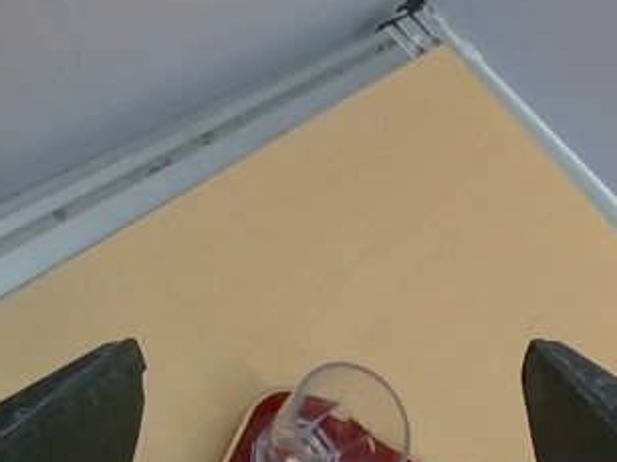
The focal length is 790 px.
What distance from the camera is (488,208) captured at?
0.610 meters

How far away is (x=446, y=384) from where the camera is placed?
1.640 feet

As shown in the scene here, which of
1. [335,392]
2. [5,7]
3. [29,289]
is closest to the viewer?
[5,7]

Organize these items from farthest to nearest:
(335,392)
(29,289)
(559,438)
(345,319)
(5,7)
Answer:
(345,319), (335,392), (29,289), (5,7), (559,438)

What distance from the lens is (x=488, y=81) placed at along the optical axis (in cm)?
71.4

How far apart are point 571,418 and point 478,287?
45.3 centimetres

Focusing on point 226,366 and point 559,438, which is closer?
point 559,438

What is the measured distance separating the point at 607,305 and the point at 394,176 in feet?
0.677

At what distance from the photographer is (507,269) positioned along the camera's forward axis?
0.585m

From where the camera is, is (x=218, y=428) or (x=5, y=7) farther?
(x=218, y=428)

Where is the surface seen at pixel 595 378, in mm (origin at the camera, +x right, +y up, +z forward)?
(43, -22, 114)

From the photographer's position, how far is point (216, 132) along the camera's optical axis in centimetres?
55.7

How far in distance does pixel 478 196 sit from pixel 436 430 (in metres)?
0.211

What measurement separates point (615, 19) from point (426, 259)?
271mm

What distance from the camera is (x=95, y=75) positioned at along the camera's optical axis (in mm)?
439

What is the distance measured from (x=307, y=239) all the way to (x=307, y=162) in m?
0.064

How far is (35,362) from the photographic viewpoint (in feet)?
1.288

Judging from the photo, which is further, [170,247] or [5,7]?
[170,247]

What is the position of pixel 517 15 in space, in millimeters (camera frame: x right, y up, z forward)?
(184, 189, 691)

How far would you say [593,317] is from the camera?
0.601 meters

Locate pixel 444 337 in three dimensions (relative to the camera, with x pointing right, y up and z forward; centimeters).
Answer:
(9.2, -7.2, 52.1)

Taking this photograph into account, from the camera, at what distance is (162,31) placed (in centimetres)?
45.2

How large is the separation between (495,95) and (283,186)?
272mm
